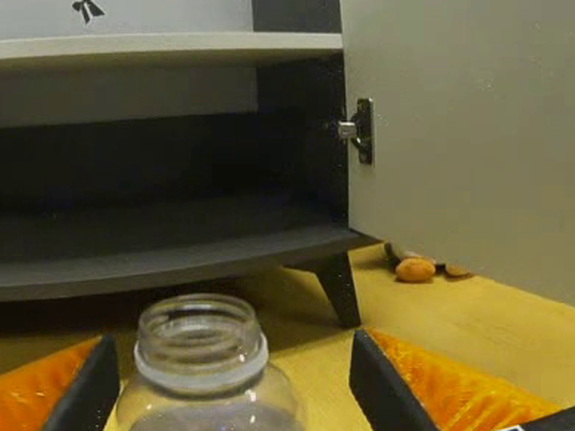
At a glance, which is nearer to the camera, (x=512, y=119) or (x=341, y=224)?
(x=512, y=119)

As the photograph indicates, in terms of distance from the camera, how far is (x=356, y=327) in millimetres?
489

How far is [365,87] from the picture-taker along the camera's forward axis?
0.374 metres

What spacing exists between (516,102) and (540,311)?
1.136 feet

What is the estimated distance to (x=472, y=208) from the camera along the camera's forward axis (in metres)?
0.294

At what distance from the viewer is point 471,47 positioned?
26.3 centimetres

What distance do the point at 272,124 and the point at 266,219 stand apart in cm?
15.7

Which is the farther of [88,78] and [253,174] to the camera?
[253,174]

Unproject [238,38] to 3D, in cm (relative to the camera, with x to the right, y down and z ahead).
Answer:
(-3.5, -15.0, 32.8)

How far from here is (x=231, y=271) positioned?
375 mm

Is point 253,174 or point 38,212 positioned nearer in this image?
point 38,212

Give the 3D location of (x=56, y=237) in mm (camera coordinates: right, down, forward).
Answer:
(-222, 32, 420)

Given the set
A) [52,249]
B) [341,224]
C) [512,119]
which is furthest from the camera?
[341,224]

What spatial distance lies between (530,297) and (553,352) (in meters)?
0.122

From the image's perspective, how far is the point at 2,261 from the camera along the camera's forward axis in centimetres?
34.6

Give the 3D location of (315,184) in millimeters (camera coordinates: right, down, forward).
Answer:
(29, -35, 483)

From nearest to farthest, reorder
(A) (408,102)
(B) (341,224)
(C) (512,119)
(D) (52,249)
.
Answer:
(C) (512,119) < (A) (408,102) < (D) (52,249) < (B) (341,224)

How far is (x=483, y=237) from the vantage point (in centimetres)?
29.0

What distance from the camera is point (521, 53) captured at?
23.1 centimetres

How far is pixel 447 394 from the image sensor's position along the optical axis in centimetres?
11.8

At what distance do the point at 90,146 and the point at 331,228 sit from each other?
329mm

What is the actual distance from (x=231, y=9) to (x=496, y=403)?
0.617m

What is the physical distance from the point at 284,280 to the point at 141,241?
0.790 ft
